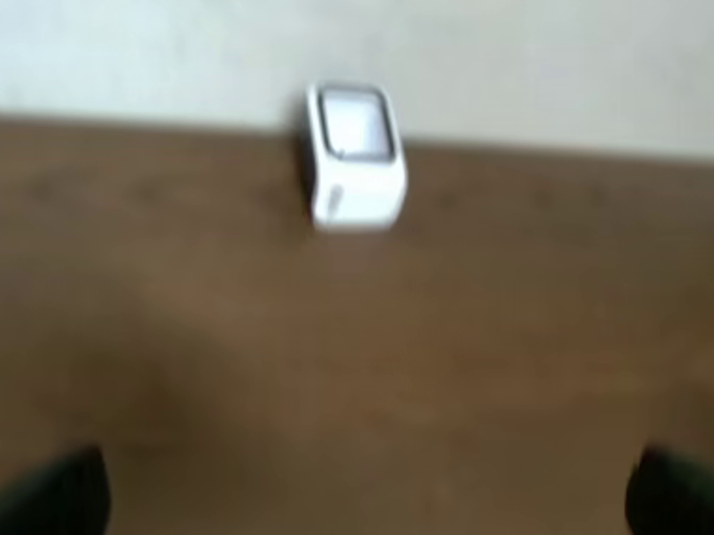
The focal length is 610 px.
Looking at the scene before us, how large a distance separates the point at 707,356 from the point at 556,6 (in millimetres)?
389

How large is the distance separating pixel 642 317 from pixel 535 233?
0.138 m

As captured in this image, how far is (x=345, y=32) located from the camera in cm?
58.1

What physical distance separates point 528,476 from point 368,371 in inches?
5.78

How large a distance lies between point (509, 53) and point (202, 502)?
528mm

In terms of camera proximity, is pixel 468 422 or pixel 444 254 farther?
pixel 444 254

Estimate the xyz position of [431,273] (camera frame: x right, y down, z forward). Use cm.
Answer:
(7.1, 0.5, 57.6)

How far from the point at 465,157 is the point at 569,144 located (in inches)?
6.42

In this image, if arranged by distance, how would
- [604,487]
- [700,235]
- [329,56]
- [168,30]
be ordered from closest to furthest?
1. [604,487]
2. [168,30]
3. [329,56]
4. [700,235]

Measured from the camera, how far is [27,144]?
0.543 metres

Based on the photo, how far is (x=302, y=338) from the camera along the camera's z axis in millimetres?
490

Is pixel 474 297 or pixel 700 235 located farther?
pixel 700 235

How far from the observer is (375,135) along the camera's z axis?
1.873ft

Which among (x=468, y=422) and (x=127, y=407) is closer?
(x=127, y=407)

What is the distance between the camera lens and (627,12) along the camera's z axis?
0.639 metres

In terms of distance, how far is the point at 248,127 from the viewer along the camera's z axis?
0.640 m

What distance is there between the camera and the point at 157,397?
1.393ft

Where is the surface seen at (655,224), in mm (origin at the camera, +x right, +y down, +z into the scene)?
(367, -53, 737)

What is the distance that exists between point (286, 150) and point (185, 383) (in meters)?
0.289

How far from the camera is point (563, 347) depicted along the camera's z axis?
0.560 metres

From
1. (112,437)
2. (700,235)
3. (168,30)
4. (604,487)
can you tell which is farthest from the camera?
(700,235)

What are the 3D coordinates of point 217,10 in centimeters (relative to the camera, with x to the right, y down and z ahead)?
(-12.4, -22.9, 53.6)

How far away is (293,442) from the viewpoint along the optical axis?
1.414 feet
